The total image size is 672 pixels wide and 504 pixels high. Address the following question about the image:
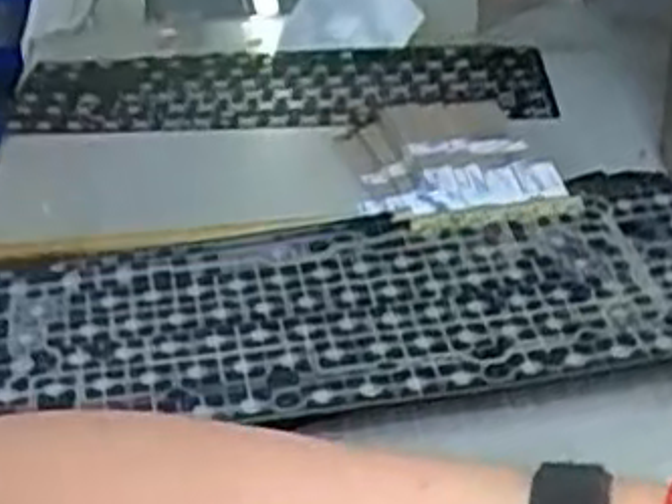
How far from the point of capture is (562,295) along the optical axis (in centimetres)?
53.2

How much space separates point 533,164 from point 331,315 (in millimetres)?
159

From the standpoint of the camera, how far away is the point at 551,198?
1.936 ft

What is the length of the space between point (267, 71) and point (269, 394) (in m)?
0.359

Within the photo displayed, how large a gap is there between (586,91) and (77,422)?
51.3 cm

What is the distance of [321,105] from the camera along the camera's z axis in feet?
2.473

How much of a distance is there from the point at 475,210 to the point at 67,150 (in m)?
0.278

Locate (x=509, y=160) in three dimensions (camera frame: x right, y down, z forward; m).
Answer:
(0.088, -0.046, 0.617)

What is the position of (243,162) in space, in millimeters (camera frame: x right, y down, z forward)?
(-58, -56, 755)

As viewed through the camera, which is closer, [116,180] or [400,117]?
[400,117]

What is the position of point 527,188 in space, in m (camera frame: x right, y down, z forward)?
(0.093, -0.031, 0.594)

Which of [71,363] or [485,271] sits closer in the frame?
[71,363]

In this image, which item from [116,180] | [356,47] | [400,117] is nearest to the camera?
[400,117]

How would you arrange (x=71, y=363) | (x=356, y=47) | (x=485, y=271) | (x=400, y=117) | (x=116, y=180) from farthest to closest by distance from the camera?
(x=356, y=47) → (x=116, y=180) → (x=400, y=117) → (x=485, y=271) → (x=71, y=363)

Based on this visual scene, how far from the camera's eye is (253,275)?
1.785ft

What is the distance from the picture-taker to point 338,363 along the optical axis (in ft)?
1.631

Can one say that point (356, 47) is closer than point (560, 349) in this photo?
No

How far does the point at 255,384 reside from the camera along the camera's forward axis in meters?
0.488

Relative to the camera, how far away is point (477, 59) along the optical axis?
819 millimetres

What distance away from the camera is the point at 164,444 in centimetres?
36.3

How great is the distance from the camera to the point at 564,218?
1.898ft

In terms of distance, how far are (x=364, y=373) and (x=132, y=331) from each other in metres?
0.100

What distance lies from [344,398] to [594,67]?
1.372 ft
